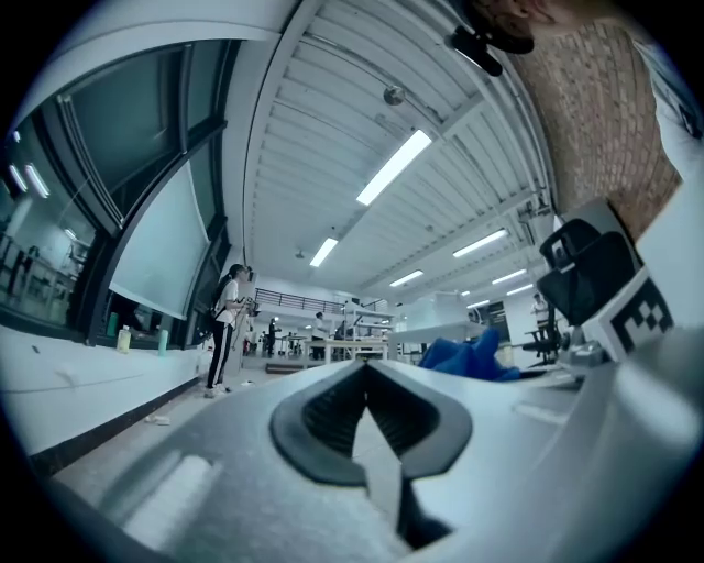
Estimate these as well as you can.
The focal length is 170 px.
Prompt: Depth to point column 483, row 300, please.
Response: 484 cm.

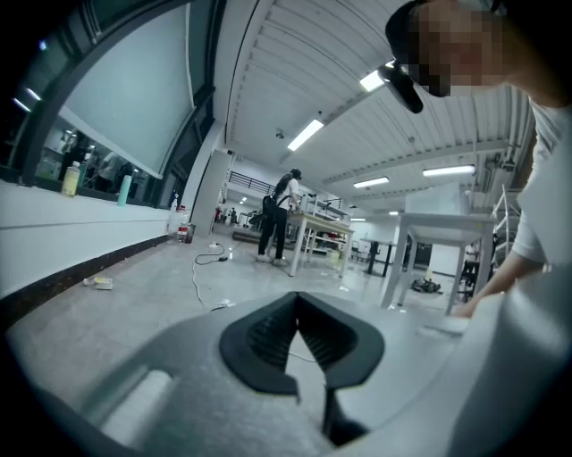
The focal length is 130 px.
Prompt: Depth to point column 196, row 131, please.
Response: 176 cm.

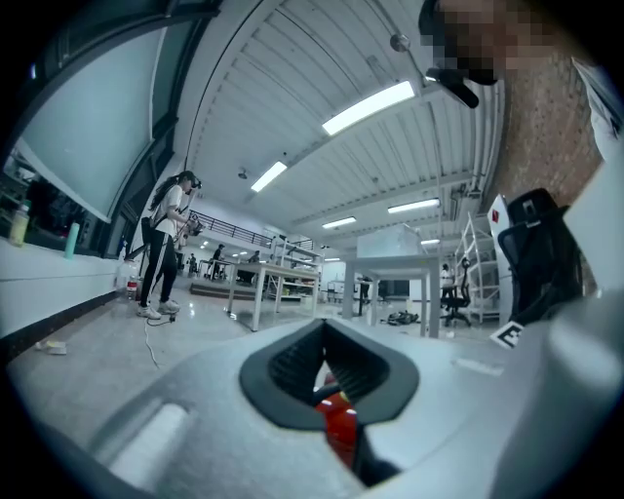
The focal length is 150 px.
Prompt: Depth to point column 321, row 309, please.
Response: 332 cm.

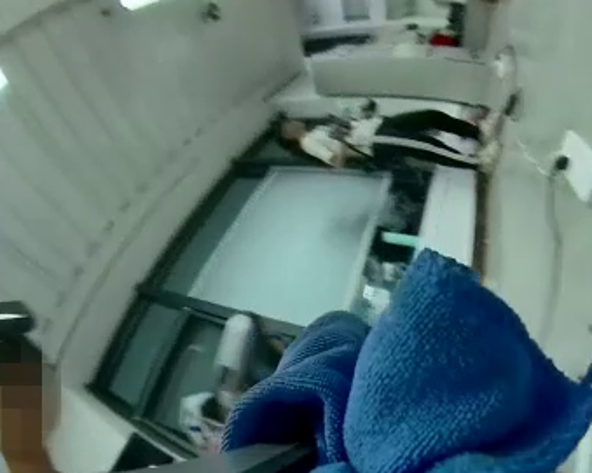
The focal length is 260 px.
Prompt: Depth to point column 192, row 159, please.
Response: 273 cm.

